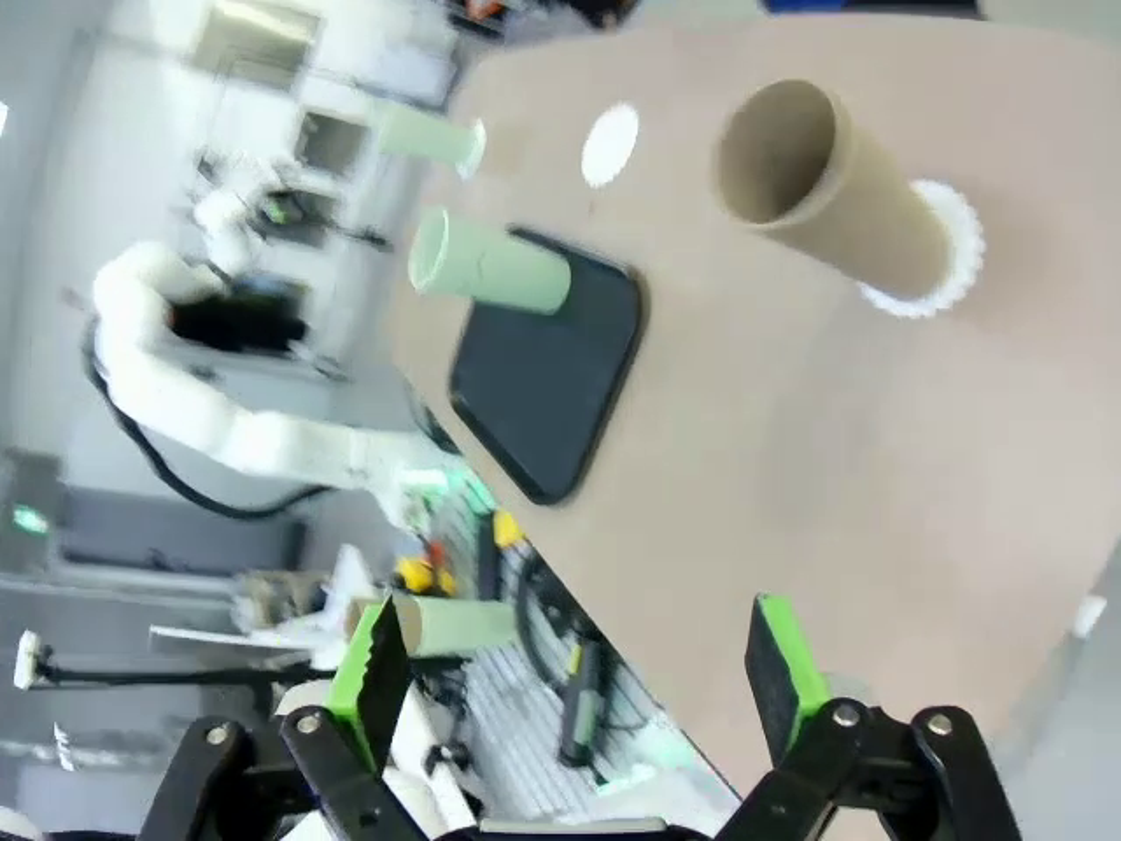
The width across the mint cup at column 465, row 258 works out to 7.7cm.
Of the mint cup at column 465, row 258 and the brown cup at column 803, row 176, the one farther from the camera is the mint cup.
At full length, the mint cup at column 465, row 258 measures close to 17.8cm.
